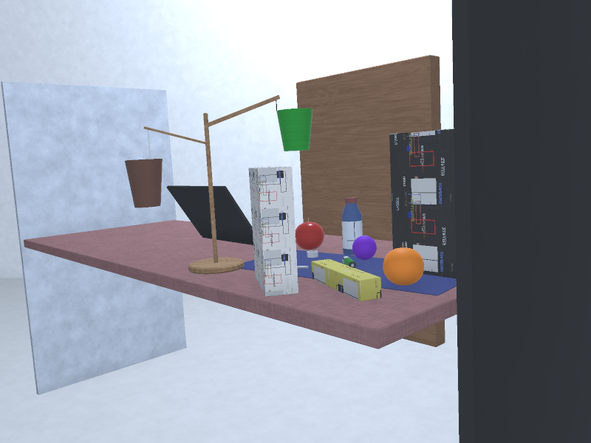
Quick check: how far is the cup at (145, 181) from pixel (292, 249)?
0.44 metres
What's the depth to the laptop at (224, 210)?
1.52 metres
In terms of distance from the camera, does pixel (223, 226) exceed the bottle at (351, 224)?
yes
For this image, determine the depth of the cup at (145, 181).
1.20 metres
